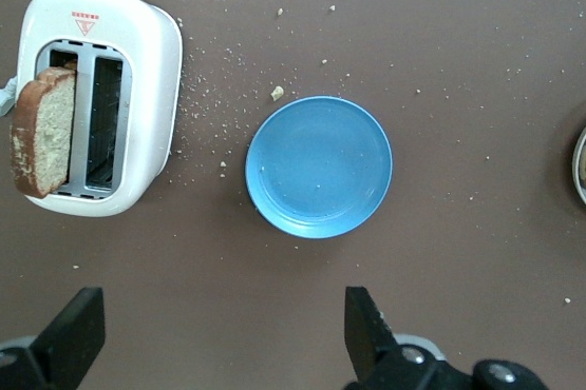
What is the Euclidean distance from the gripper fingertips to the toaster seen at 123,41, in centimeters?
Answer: 27.7
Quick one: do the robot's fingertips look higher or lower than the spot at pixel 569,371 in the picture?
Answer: higher
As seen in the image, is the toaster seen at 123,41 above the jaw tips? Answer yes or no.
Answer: yes
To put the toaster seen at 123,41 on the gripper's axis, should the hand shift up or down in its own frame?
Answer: up
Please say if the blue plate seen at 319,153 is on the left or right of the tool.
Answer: right
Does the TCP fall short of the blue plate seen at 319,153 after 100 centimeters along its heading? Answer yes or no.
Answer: no
